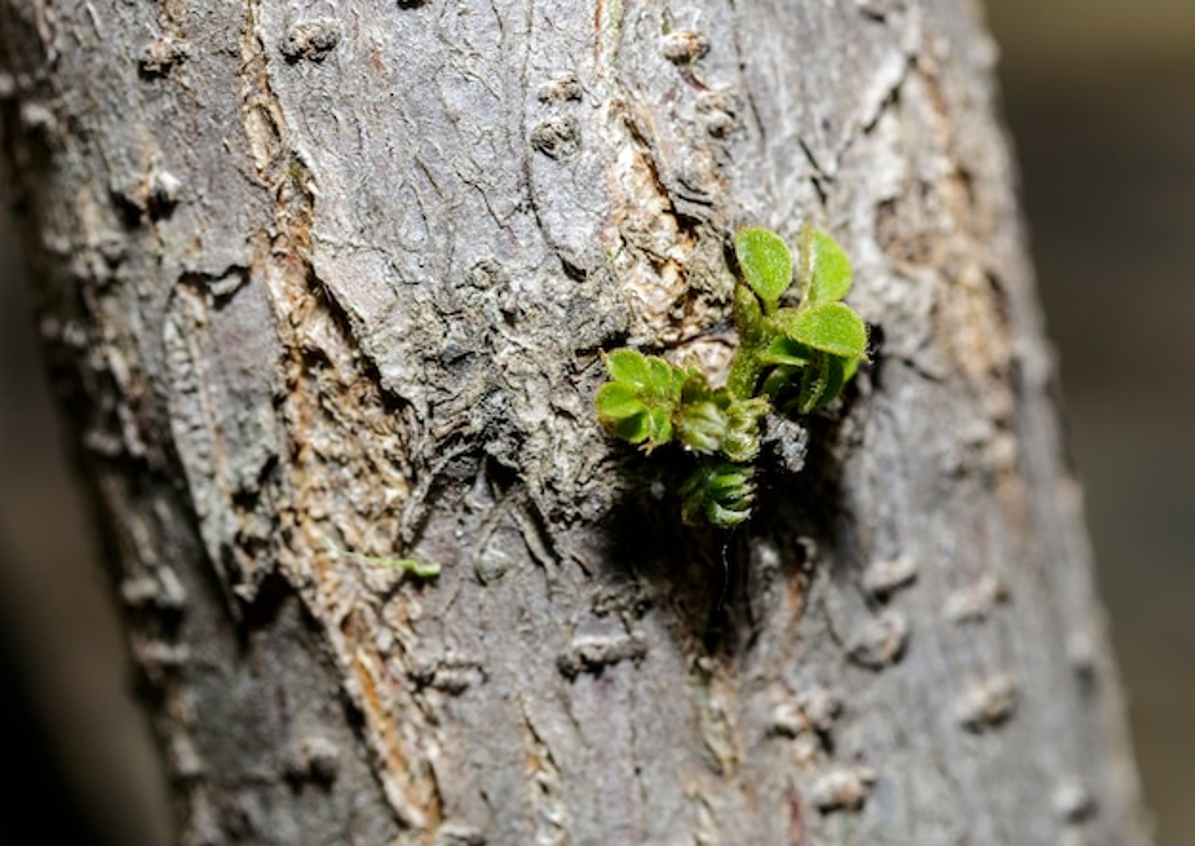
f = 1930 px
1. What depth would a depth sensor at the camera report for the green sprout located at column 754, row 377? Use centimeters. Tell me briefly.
About 15.4 centimetres.
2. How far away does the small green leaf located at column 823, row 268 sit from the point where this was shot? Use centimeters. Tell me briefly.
15.7 centimetres.
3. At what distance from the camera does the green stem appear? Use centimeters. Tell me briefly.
Depth: 15.4 centimetres.
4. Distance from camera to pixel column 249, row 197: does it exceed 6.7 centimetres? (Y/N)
Y
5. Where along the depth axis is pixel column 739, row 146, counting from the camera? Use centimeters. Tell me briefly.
16.0 centimetres.
